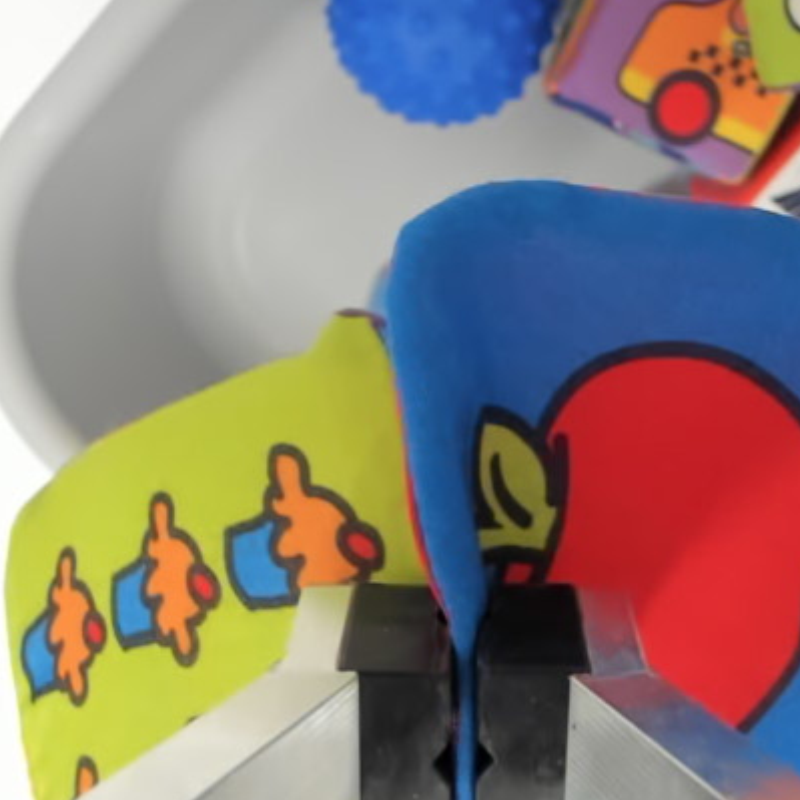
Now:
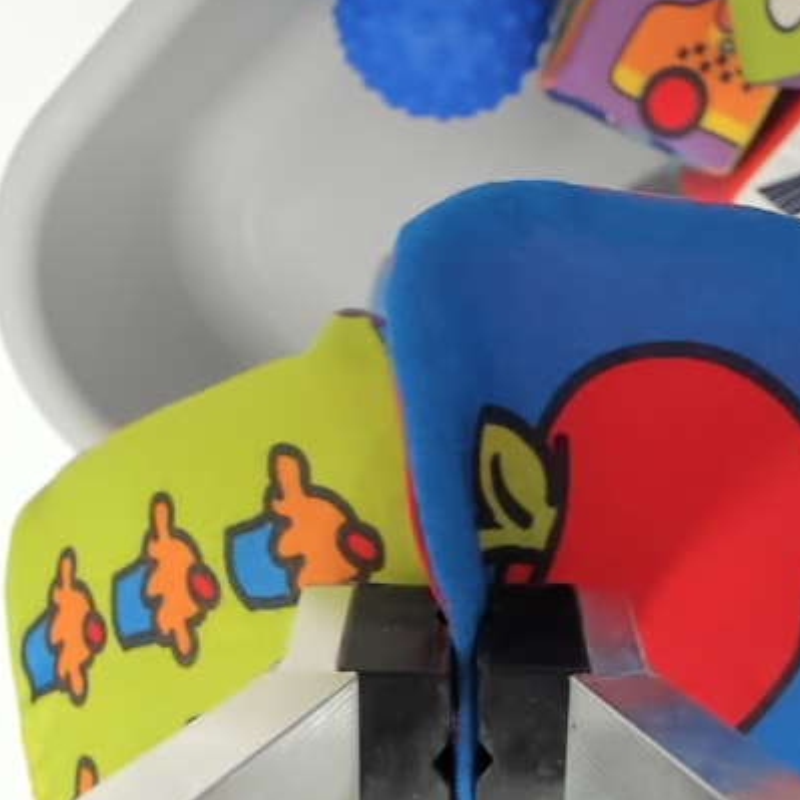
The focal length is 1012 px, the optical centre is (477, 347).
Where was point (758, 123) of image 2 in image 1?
[774, 129]
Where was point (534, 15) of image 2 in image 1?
[537, 15]
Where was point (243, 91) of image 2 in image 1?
[233, 94]
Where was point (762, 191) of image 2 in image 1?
[777, 201]
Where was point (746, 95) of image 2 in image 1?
[761, 99]
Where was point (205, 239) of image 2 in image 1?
[194, 249]
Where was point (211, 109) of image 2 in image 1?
[199, 113]
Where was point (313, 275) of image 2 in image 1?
[307, 286]
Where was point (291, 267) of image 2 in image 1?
[284, 278]
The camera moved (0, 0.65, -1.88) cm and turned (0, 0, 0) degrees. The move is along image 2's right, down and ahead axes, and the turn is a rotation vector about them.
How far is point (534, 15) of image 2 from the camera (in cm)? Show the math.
Match in image 1: (537, 15)
Lens distortion: small
Without the rotation = (537, 15) rotated by (0, 0, 0) degrees = (537, 15)
Shift in x = 537 - 534 = 3 px, too small to triangulate
Depth by eye ~ 38.4 cm
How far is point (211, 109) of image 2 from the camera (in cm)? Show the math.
Match in image 1: (199, 113)
Lens distortion: small
Without the rotation = (199, 113) rotated by (0, 0, 0) degrees = (199, 113)
Shift in x = 199 - 211 = -12 px
Pixels from centre = 199 - 477 = -278 px
Depth = (focal length * move right - pixels from centre * move ahead) / shift = (1012 * 0 - (-278) * (-1.88)) / (-12) = (0 - 522.64) / (-12) = -522.64 / (-12) = 43.6 cm
